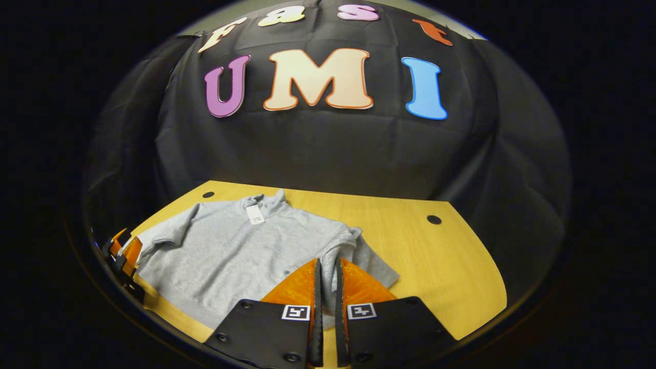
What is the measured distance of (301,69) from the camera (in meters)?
0.417

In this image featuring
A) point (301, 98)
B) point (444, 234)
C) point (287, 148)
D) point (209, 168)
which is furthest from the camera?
point (209, 168)

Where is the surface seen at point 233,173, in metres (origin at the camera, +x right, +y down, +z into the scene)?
(-0.429, -0.079, 0.647)

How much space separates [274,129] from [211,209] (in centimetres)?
38.7

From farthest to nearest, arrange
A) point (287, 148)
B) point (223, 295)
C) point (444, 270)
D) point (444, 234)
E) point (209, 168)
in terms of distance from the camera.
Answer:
1. point (209, 168)
2. point (287, 148)
3. point (444, 234)
4. point (444, 270)
5. point (223, 295)

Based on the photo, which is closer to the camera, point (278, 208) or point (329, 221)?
point (329, 221)

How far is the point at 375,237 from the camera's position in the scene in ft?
1.262

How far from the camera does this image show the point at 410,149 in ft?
1.637

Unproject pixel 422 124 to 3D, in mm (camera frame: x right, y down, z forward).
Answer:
(319, -247, 451)

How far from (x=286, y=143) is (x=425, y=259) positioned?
58.4 centimetres

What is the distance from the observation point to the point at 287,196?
598 mm

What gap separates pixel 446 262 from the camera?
27.2 centimetres

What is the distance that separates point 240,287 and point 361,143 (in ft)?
1.819

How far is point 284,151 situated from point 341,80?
35.2 cm

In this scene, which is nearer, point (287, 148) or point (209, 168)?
point (287, 148)

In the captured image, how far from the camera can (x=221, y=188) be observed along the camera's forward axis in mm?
632

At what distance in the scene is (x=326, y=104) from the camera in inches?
18.61

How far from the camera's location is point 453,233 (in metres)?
0.369

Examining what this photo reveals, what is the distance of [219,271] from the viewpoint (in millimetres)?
239

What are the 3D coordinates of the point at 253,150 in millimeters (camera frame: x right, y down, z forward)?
(-296, -169, 582)

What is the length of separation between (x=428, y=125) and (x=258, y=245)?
2.130 ft

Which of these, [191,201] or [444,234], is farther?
[191,201]

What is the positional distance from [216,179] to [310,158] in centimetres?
51.4
